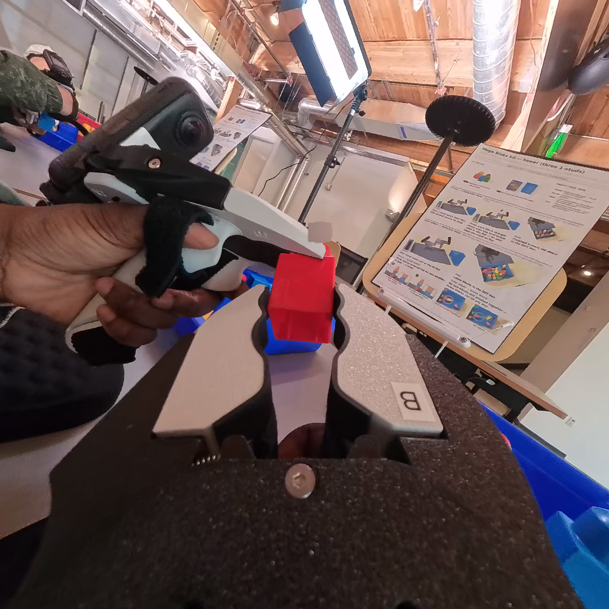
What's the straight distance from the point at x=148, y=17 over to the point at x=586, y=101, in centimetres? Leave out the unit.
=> 687.9
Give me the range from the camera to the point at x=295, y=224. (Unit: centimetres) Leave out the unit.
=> 13.1
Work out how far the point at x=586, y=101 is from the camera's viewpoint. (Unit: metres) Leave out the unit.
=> 2.650
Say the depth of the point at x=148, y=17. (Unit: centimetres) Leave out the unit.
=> 468.1
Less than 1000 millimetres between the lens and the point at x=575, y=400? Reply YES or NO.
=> NO.
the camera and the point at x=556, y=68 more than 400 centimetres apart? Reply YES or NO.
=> NO.
